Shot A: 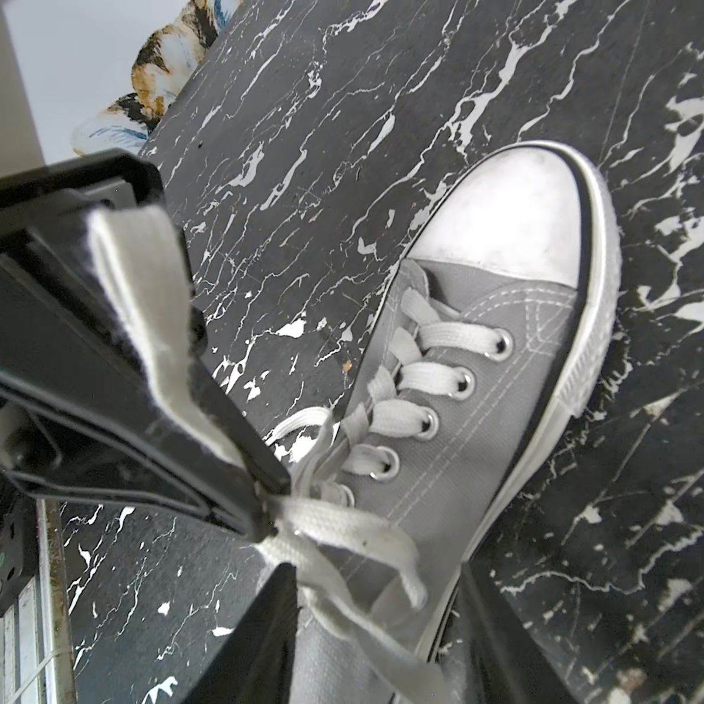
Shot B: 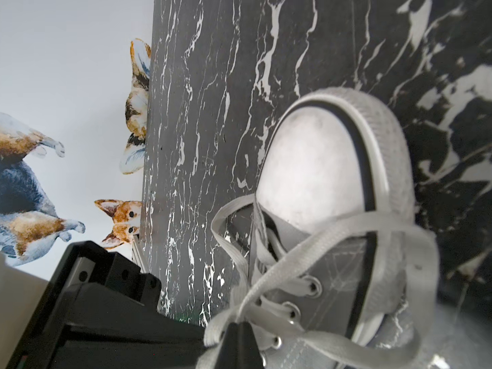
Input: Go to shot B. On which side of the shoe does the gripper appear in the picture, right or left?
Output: Left
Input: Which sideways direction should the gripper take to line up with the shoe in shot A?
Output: Right
